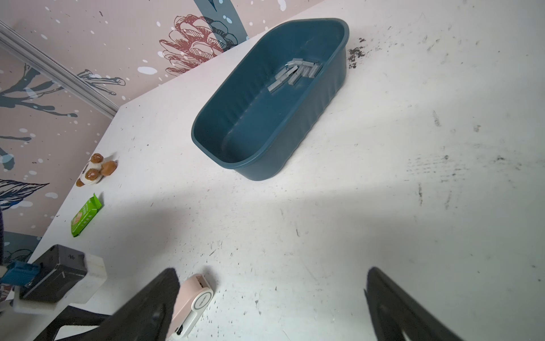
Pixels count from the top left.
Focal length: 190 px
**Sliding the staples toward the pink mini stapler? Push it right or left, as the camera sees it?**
Left.

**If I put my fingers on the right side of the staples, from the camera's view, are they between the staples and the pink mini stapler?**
No.

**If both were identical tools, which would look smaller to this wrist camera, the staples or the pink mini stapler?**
The staples.

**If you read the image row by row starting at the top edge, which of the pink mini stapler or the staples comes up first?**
The staples.

